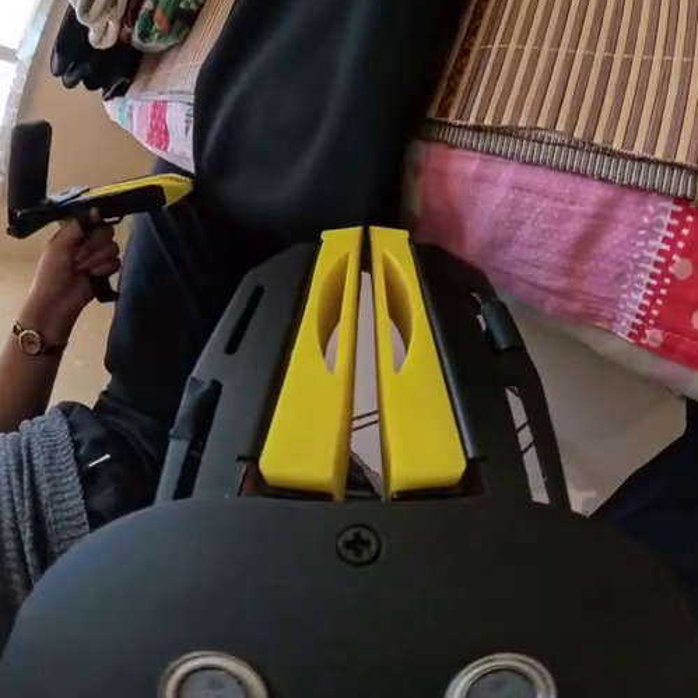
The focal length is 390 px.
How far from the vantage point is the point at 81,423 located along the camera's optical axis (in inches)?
10.91

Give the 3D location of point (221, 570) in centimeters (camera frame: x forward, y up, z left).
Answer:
(5.0, -3.1, 1.7)

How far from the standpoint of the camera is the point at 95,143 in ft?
3.750

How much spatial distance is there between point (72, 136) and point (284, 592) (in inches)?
64.06

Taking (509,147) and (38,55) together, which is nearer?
(509,147)

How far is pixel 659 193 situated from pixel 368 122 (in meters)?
0.124

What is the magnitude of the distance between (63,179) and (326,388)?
5.342 ft

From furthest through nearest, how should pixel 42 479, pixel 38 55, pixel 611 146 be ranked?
pixel 38 55, pixel 42 479, pixel 611 146

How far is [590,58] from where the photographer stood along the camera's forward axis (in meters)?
0.098

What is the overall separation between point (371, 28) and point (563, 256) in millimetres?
130

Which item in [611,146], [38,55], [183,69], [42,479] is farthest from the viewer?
[38,55]

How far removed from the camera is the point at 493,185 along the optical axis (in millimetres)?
139

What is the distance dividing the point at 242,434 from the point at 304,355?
21 millimetres

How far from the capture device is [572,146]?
0.109 metres

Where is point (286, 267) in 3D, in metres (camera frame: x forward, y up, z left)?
(0.101, 0.021, 0.017)

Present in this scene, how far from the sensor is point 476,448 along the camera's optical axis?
69 millimetres

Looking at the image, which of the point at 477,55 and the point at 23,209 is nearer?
the point at 477,55

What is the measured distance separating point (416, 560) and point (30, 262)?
1729 millimetres

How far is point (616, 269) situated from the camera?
118 millimetres

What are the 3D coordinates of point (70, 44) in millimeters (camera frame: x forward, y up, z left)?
(476, 528, 546)

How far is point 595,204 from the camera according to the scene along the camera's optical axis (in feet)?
0.368

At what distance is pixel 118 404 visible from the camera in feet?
1.232
